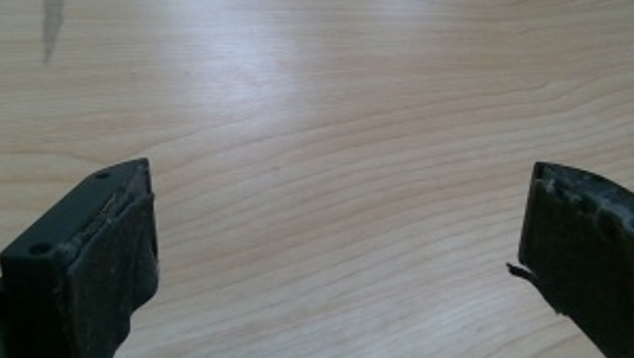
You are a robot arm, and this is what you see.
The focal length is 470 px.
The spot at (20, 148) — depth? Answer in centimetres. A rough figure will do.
16 centimetres

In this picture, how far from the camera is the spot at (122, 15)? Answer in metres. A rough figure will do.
0.23 metres

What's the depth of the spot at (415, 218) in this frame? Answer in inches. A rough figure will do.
7 inches

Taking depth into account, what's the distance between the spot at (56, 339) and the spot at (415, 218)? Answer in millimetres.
128 millimetres

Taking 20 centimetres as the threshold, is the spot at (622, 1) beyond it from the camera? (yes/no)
Yes

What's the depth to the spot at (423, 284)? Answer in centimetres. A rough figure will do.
15 centimetres

